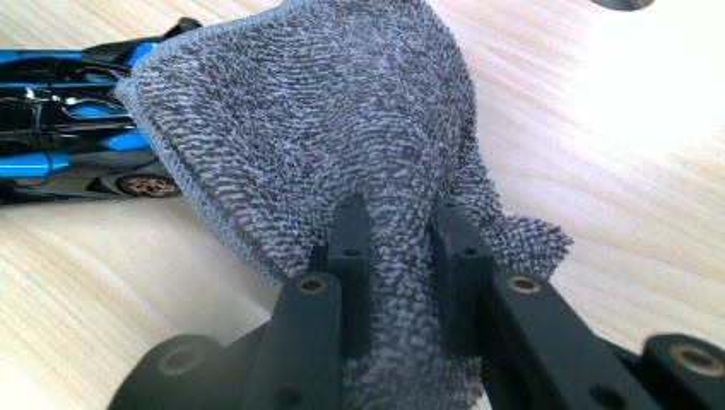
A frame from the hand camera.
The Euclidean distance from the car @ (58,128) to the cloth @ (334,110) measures 106 millimetres.
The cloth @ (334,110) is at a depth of 111 millimetres.
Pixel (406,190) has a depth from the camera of 95 millimetres.
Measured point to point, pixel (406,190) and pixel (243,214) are 41 millimetres apart.
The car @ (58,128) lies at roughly 136 millimetres from the camera.
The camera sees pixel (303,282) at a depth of 68 millimetres.
